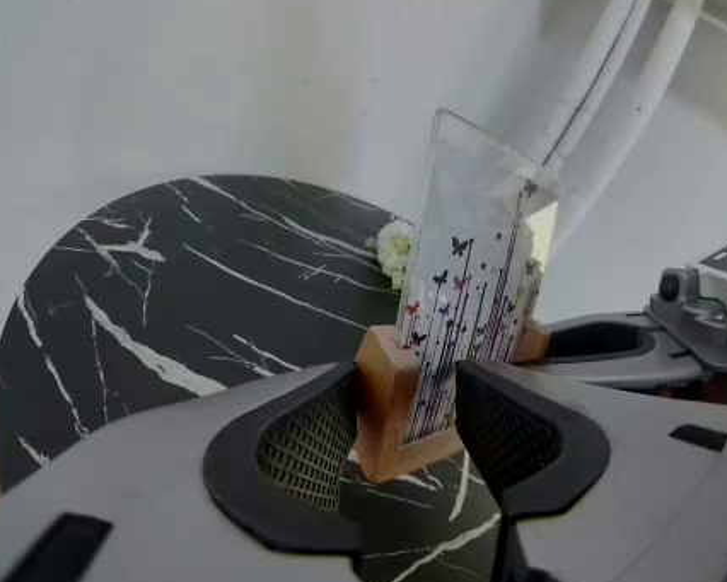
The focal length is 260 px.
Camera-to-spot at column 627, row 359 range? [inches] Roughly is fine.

About 3 inches.

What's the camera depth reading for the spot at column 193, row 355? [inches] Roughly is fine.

About 9 inches.

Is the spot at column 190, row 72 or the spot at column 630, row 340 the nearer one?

The spot at column 630, row 340.

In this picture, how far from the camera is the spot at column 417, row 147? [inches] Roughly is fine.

About 28 inches.

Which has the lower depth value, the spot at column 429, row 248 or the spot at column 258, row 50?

The spot at column 429, row 248.

